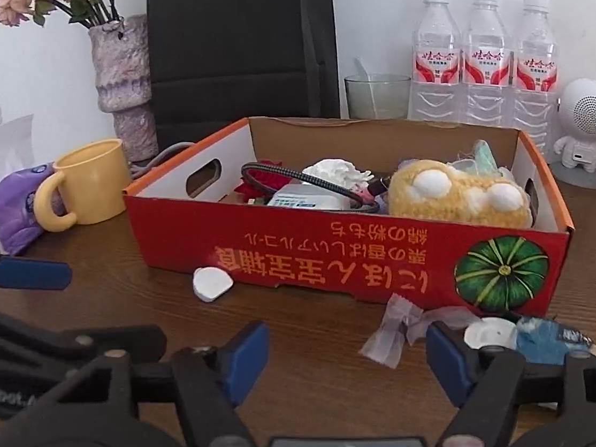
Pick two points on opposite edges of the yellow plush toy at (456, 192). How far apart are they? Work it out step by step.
True size: about 9.7 cm
Edges: (389, 185), (529, 200)
Size in the image = sqrt((529 - 389)^2 + (200 - 185)^2) = 141 px
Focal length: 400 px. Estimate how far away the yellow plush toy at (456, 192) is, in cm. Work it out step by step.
Depth = focal length * true size / size in the image = 400 * 9.7 / 141 = 27.5 cm
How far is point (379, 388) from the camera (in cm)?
20.7
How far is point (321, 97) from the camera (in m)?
0.489
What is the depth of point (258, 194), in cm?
39.5
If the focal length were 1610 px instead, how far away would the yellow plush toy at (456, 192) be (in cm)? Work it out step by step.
Depth = focal length * true size / size in the image = 1610 * 9.7 / 141 = 110.8 cm
